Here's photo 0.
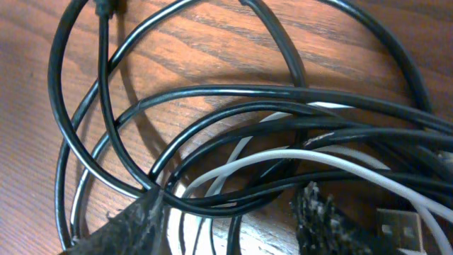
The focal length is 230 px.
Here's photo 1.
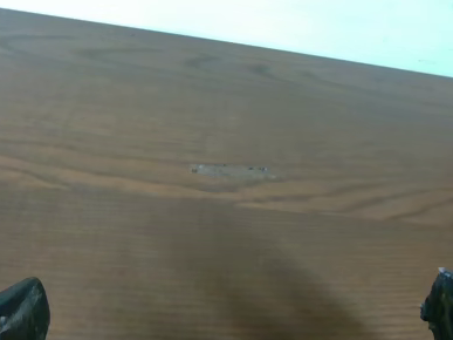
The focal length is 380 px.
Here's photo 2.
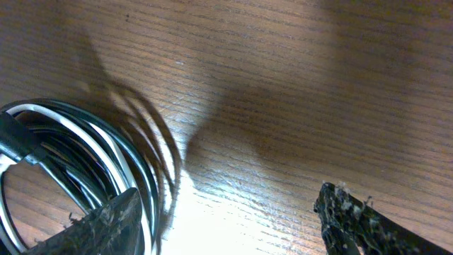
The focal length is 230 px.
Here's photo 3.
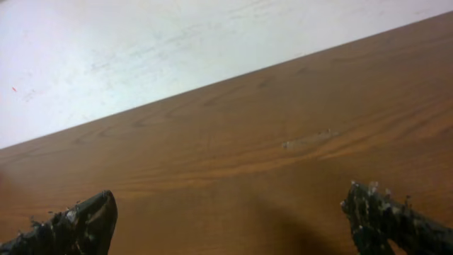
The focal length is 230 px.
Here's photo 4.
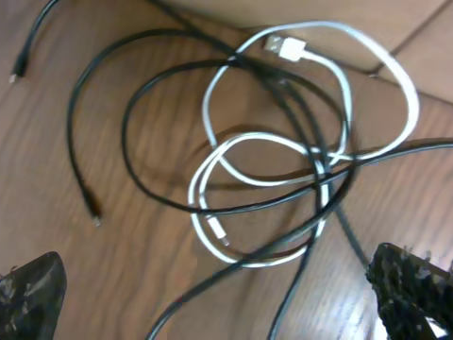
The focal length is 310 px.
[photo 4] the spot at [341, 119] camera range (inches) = 8.8
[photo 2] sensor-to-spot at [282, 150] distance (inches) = 4.8
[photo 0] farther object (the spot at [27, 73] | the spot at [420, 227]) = spot at [27, 73]
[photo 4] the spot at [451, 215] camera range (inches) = 8.4
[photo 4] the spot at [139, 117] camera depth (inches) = 10.0
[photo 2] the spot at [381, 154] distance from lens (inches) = 4.5
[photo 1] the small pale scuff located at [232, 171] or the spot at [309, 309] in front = spot at [309, 309]
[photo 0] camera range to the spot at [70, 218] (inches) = 5.3
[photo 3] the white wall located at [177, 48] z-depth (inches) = 22.6
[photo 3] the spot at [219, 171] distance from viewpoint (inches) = 13.9
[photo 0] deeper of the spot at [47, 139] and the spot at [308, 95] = spot at [47, 139]
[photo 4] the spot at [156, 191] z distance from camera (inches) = 9.9
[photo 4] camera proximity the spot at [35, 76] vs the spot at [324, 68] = spot at [324, 68]
